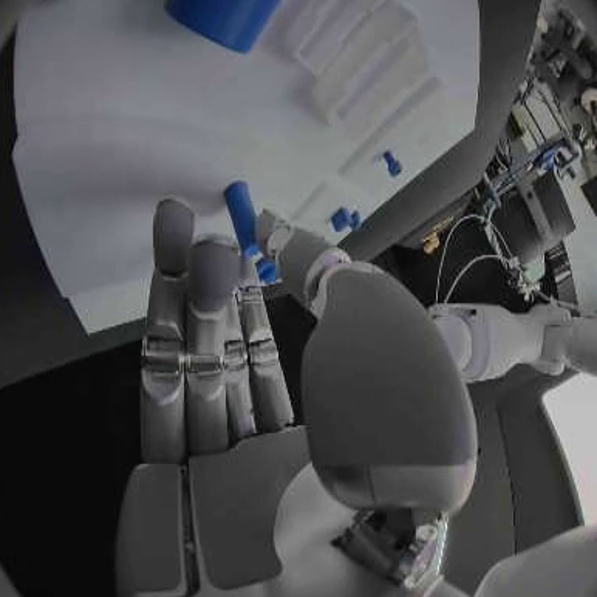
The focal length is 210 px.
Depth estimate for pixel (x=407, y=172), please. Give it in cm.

Somewhere near 23.6 cm.

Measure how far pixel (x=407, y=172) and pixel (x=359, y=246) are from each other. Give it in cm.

Best guess: 24.5 cm.

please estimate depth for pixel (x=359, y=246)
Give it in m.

Depth: 0.478 m.

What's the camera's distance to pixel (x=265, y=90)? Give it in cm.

Looks like 8.7 cm.

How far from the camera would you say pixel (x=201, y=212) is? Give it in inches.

The depth is 5.5 in.

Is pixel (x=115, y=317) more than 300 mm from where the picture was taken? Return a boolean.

false

